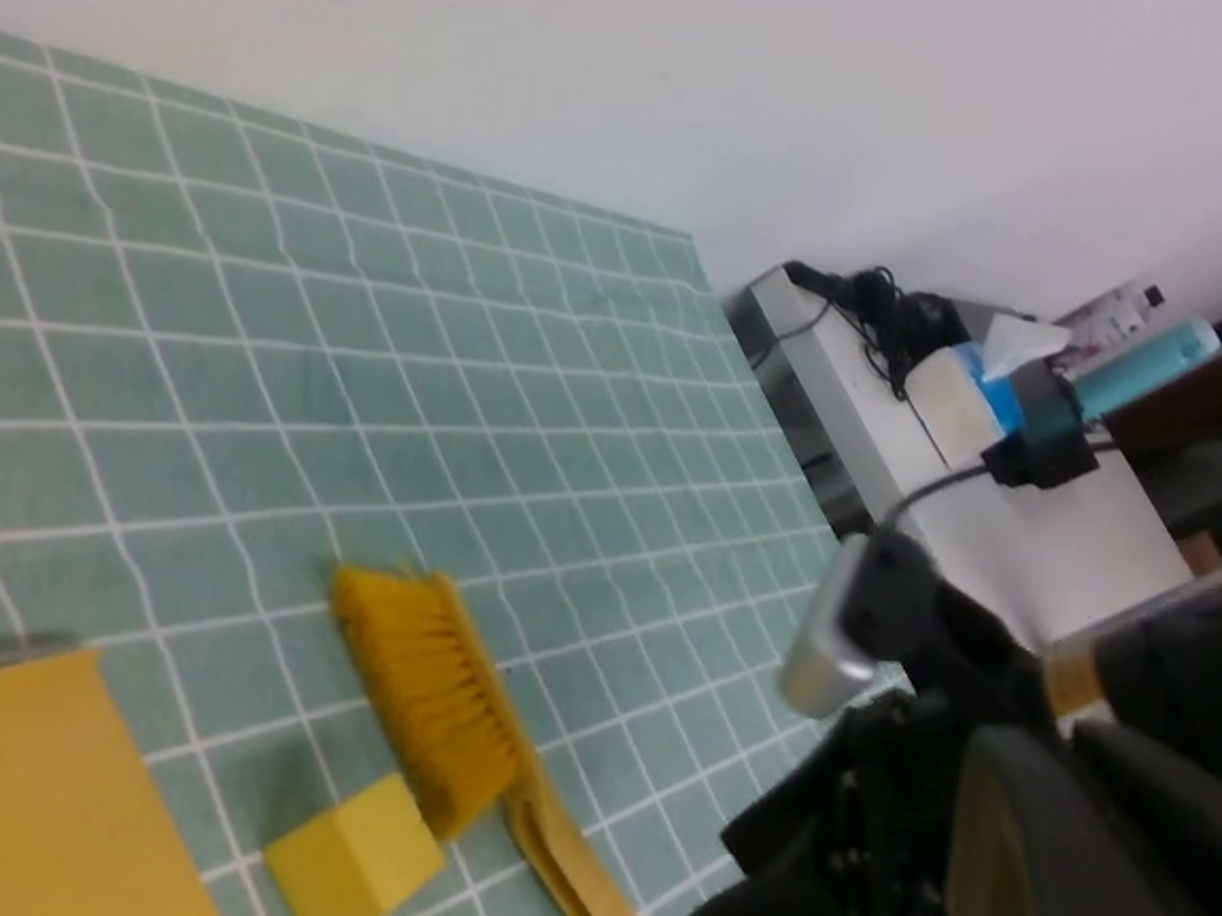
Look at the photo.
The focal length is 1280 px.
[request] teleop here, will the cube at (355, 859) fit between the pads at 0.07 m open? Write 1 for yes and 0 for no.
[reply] 1
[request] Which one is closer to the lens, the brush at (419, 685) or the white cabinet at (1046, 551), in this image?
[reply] the brush
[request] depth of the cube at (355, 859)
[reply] ~38.8 cm
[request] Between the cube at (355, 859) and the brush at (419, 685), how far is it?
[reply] ~10.1 cm
